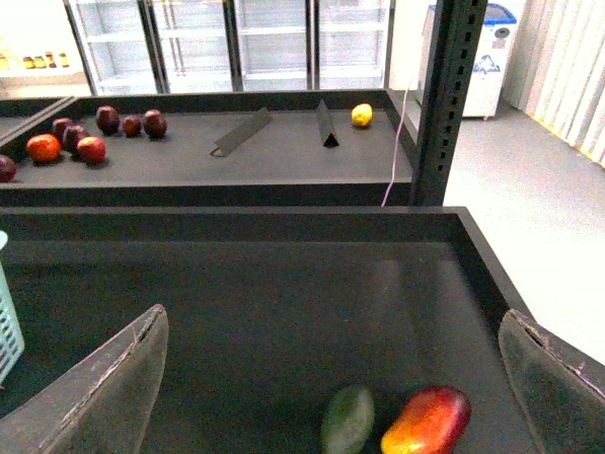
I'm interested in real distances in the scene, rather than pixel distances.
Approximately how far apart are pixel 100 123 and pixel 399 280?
45.75 inches

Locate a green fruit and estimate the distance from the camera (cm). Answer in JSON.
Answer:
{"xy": [347, 427], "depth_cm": 44.1}

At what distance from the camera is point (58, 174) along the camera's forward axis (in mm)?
1104

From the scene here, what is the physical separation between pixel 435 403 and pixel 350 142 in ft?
2.904

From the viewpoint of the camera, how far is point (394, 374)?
544 mm

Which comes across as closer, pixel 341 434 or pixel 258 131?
pixel 341 434

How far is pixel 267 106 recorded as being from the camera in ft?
4.914

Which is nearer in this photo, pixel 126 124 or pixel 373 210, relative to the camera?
pixel 373 210

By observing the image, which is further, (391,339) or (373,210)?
(373,210)

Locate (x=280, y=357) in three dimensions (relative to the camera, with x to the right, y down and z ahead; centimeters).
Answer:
(-3.2, 18.7, 57.7)

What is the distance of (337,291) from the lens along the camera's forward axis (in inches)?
27.59

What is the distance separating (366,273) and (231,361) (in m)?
0.295

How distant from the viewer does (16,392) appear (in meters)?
0.522

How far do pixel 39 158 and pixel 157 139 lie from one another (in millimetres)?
341

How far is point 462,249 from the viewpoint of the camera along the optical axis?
0.737 m

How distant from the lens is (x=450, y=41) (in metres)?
0.640

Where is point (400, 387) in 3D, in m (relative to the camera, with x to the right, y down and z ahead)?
(0.129, 0.211, 0.525)

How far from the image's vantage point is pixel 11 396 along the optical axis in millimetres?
516
